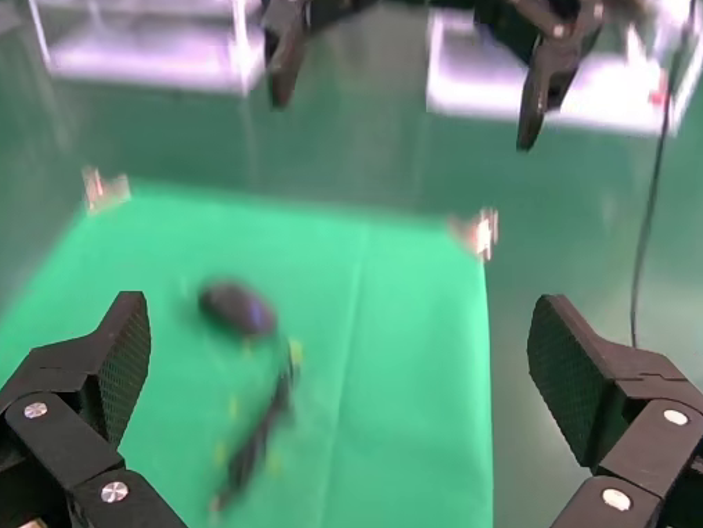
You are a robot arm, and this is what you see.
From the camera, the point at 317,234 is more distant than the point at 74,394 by 639 mm.
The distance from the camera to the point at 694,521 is 107 mm.
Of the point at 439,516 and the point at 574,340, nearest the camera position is the point at 574,340.
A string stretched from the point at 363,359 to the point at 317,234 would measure 192 mm.
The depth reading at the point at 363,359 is 623 mm.
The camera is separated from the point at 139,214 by 755 mm.
